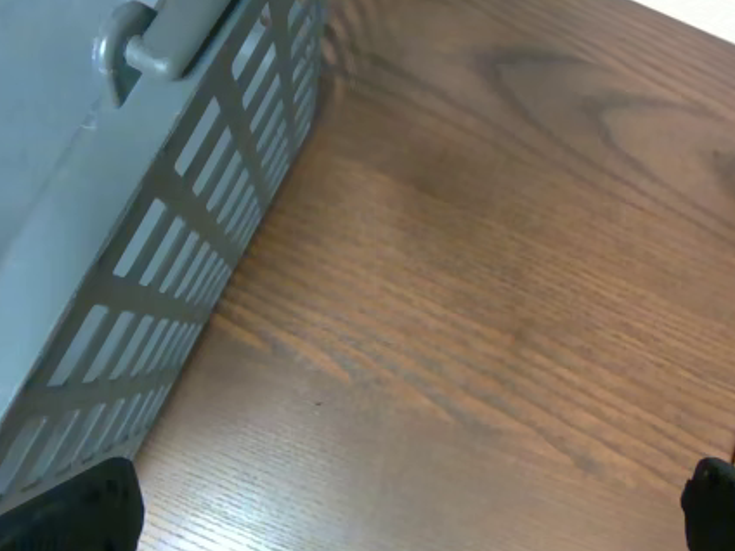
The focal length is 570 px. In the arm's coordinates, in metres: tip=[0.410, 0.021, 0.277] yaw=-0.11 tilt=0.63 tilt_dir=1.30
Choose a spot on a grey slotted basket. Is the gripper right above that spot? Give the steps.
Grey slotted basket: at (82, 408)
Spot straight below the gripper: (354, 414)
Gap right in the image: about -0.101 m
Gap up in the image: about 0.009 m
Image right, in the arm's axes = (cos(yaw), sin(yaw)) = (cos(-0.11), sin(-0.11)) = (0.994, -0.110)
Image up, in the arm's axes = (-sin(yaw), cos(yaw)) = (0.110, 0.994)
Move = gap right * image right + gap up * image up = -0.101 * (0.994, -0.110) + 0.009 * (0.110, 0.994) = (-0.099, 0.020) m
New position = tip + move = (0.410, 0.021) + (-0.099, 0.020) = (0.311, 0.041) m
Length of the move = sqrt((-0.099)^2 + 0.020^2) = 0.101 m
Lined up (within 0.02 m)? 0.101 >= 0.02, so no
